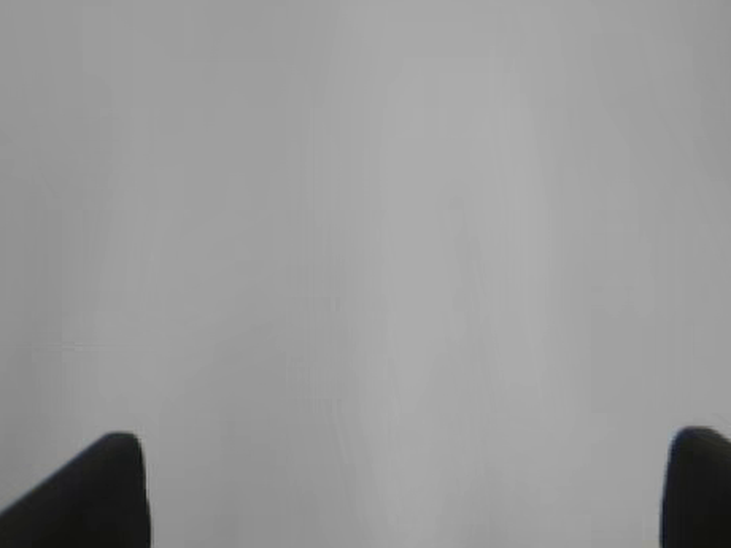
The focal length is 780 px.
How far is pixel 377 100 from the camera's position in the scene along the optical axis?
16.02 inches

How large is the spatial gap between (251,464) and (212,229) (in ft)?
0.38

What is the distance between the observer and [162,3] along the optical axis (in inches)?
17.36

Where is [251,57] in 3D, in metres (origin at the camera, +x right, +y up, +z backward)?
(-0.061, 0.117, -0.423)

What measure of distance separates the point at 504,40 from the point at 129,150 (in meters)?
0.20

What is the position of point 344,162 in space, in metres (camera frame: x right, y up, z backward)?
(-0.011, 0.056, -0.394)

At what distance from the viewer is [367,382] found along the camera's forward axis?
0.35 m

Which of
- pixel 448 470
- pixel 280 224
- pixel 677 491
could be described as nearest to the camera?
pixel 677 491

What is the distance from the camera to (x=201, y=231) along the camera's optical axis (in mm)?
384

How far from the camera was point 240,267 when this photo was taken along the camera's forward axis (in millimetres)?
375

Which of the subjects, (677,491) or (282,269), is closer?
(677,491)

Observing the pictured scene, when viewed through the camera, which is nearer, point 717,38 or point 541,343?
point 541,343

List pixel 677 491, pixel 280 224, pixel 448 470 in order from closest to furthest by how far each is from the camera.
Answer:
pixel 677 491 < pixel 448 470 < pixel 280 224

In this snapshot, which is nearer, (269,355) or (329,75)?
(269,355)

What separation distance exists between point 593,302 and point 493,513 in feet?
0.35

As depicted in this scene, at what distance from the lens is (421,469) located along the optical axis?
332 millimetres

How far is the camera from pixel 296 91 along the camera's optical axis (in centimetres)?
41.2

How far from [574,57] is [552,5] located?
0.04 m

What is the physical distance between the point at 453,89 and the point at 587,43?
0.252 feet

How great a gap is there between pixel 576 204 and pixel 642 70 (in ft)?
0.29

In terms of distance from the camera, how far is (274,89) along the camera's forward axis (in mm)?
414

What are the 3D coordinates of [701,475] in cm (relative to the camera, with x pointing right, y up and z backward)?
(4.5, -2.7, -10.5)

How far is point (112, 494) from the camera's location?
10.7 centimetres
